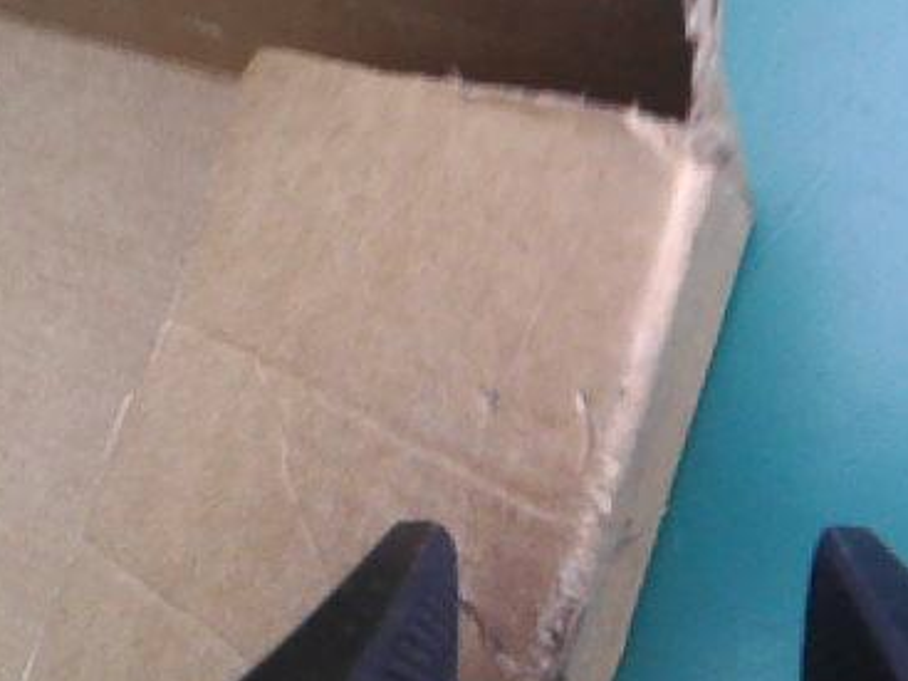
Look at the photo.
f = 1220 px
Is the brown box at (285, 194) further left than the gripper is? -> Yes
Tell me how much farther the gripper must advance to line up with the brown box. Give it in inches. A rough figure will do. Digits only. -> 3
